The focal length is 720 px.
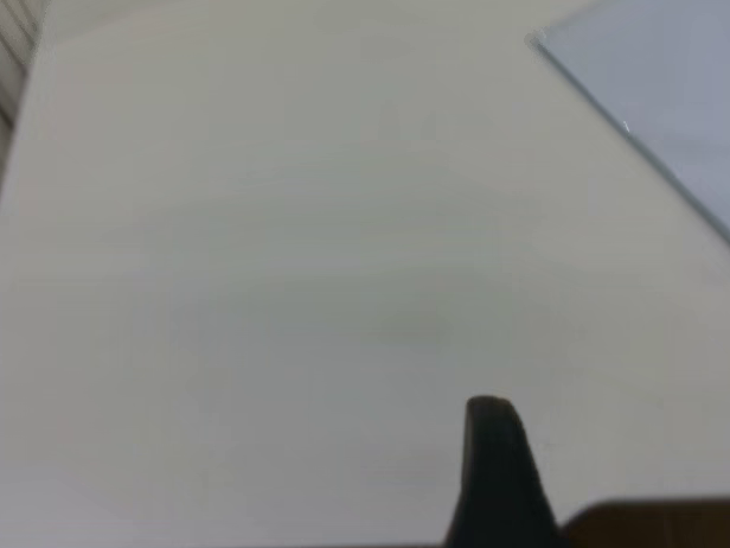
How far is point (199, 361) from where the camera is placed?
18.74 inches

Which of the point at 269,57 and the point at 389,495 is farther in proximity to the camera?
the point at 269,57

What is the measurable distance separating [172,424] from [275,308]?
0.323 ft

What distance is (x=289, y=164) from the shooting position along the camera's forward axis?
0.54 metres

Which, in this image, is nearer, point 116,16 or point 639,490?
point 639,490

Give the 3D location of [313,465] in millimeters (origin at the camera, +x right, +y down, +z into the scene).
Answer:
(-31, 117, 441)

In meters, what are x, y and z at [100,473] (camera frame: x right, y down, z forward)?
(-0.161, 0.122, 0.446)

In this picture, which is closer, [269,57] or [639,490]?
[639,490]

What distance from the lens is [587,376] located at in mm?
455

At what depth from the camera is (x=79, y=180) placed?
0.55 m

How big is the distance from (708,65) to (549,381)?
296 millimetres

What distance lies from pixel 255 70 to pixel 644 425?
1.283 feet

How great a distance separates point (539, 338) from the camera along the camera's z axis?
0.47m

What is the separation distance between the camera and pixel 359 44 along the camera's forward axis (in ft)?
1.95

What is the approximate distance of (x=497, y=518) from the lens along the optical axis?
88 mm

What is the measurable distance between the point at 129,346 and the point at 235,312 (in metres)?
0.07

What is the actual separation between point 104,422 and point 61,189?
0.19 m

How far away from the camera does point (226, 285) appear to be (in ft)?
1.64

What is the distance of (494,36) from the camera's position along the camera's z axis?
1.940 feet

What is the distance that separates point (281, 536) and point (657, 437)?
230 millimetres

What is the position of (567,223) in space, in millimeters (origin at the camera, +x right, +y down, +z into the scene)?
(141, -35, 507)
